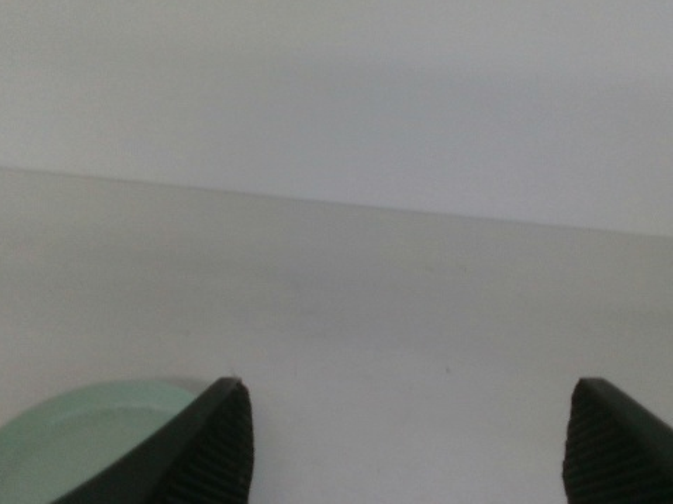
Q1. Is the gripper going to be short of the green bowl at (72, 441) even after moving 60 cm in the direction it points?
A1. No

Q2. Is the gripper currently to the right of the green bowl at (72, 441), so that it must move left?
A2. Yes

